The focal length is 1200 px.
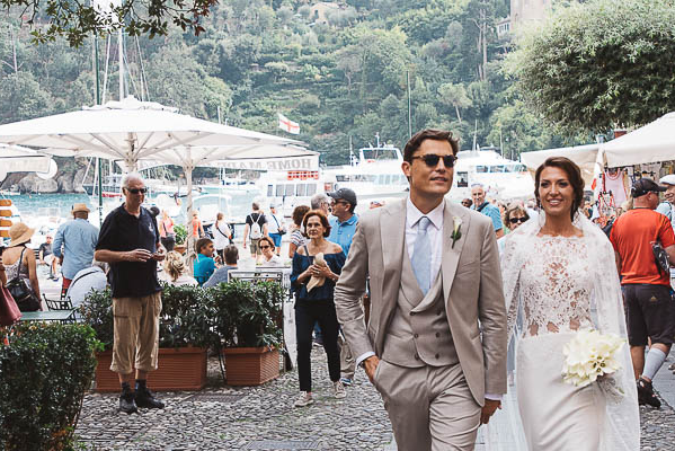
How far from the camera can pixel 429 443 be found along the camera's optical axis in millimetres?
4670

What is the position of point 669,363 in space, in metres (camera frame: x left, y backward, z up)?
(-3.56, -12.93, -1.48)

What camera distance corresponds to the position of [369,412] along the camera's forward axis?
1009 cm

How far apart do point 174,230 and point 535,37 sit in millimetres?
10995

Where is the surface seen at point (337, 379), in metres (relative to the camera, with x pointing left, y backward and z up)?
(0.00, -11.47, -1.47)

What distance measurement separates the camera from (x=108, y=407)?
1038cm

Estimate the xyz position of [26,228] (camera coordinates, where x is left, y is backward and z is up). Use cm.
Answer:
(382, -1472, -3)

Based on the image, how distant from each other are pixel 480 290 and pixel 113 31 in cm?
696

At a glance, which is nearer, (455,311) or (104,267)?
(455,311)

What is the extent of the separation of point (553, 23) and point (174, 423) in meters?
21.1

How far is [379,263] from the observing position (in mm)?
4650

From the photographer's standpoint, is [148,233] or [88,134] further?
[88,134]

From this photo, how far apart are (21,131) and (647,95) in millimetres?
17648

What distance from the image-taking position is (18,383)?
627 centimetres

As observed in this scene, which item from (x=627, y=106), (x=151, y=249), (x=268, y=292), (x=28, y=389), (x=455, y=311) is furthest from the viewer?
(x=627, y=106)

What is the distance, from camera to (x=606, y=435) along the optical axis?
5.11 metres

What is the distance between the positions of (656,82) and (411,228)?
78.6ft

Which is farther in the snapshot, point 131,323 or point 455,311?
point 131,323

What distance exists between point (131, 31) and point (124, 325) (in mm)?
2437

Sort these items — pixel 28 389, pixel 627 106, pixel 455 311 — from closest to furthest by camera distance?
1. pixel 455 311
2. pixel 28 389
3. pixel 627 106

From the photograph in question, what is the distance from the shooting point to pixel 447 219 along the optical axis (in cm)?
463

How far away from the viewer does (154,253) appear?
388 inches

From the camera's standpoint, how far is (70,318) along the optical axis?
455 inches
